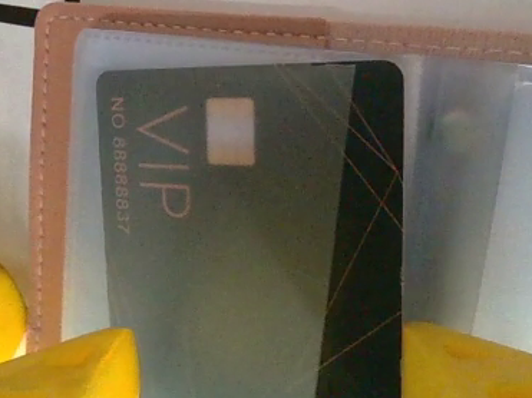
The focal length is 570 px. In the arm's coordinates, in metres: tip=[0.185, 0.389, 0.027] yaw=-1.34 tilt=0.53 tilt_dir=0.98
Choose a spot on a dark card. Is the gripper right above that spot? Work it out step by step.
Dark card: pixel (222, 215)
Where the gripper would land: (273, 344)
Gap right in the image ≈ -0.008 m
Gap up in the image ≈ 0.022 m
Image right, in the arm's axes = (cos(yaw), sin(yaw)) = (cos(-1.34), sin(-1.34)) = (0.229, -0.973)
Image up, in the arm's axes = (-sin(yaw), cos(yaw)) = (0.973, 0.229)
Move = gap right × image right + gap up × image up = -0.008 × (0.229, -0.973) + 0.022 × (0.973, 0.229) = (0.020, 0.013) m
New position = tip + move = (0.185, 0.389) + (0.020, 0.013) = (0.205, 0.402) m
Length of the move = √(0.020² + 0.013²) = 0.024 m
Lined up (within 0.02 m)? 0.024 ≥ 0.02, so no
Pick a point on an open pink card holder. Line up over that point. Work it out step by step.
Open pink card holder: pixel (56, 159)
Where the gripper would land: (273, 344)
Gap right in the image ≈ -0.047 m
Gap up in the image ≈ 0.032 m
Image right, in the arm's axes = (cos(yaw), sin(yaw)) = (cos(-1.34), sin(-1.34)) = (0.229, -0.973)
Image up, in the arm's axes = (-sin(yaw), cos(yaw)) = (0.973, 0.229)
Move = gap right × image right + gap up × image up = -0.047 × (0.229, -0.973) + 0.032 × (0.973, 0.229) = (0.020, 0.053) m
New position = tip + move = (0.185, 0.389) + (0.020, 0.053) = (0.205, 0.442) m
Length of the move = √(0.020² + 0.053²) = 0.057 m
Lined up already (within 0.02 m)? 0.057 ≥ 0.02, so no
